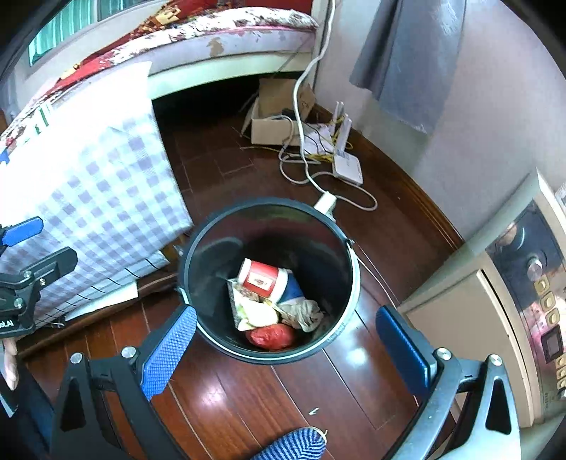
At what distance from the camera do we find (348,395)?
0.39 meters

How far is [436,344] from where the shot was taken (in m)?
0.35

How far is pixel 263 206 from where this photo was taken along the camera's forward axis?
0.33m

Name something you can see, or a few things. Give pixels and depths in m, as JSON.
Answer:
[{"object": "red paper cup", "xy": [260, 278], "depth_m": 0.381}, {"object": "white router", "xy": [348, 168], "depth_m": 0.706}, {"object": "red wrapper", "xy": [272, 335], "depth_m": 0.361}, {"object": "dark wooden floor", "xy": [247, 396], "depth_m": 0.377}, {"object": "black bin", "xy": [198, 283], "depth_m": 0.306}, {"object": "cardboard box", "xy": [276, 117], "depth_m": 0.745}]

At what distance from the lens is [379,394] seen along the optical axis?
38.6cm

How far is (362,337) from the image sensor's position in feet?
1.51

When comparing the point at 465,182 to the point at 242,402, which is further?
the point at 465,182

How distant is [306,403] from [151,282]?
421 mm

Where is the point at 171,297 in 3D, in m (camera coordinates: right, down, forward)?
(-0.278, 0.130, 0.471)

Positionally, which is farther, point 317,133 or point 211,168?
point 317,133

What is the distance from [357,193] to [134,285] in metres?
0.70

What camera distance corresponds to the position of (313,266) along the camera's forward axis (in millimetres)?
402

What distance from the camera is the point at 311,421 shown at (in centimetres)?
35.3

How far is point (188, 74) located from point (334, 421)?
109.9 cm

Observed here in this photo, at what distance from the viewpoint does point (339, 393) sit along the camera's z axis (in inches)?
15.34

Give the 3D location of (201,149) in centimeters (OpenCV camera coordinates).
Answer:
(-33.4, -37.6, 76.6)

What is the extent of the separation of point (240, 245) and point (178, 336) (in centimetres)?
30.9

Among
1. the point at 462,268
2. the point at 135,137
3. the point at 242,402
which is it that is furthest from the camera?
the point at 242,402
